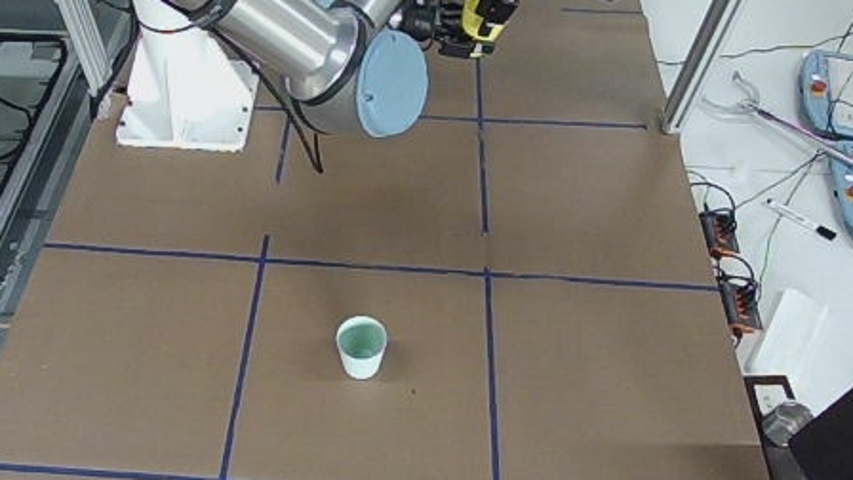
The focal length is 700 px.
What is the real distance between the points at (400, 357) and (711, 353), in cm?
50.6
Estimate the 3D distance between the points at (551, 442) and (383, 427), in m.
0.253
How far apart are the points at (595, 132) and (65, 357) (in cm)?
109.8
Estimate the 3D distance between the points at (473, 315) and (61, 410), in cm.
67.6
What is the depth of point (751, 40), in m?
1.787
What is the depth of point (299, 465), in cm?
103.6
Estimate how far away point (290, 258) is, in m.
1.261
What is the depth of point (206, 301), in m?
1.204
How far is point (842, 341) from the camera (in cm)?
127.6
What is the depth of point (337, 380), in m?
1.116
